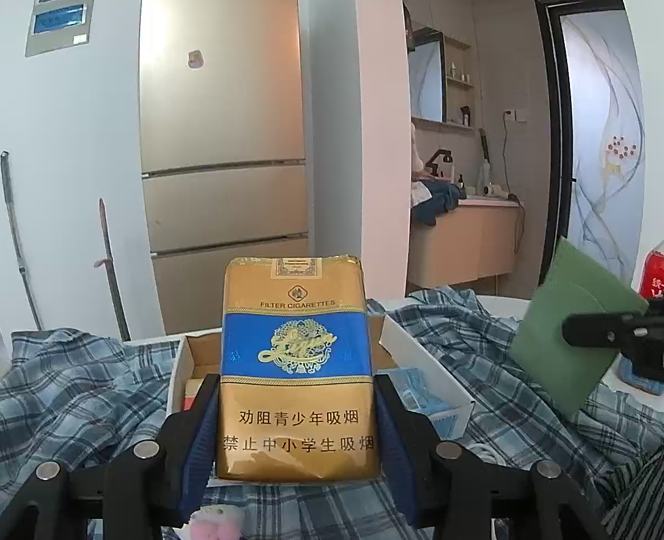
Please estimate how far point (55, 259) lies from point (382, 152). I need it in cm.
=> 149.1 cm.
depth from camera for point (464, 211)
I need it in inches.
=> 60.7 in.
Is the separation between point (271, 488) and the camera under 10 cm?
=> No.
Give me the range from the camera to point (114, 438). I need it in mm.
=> 233 mm.
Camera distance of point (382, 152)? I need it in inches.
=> 51.8 in.
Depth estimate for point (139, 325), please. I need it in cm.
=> 147.7 cm.
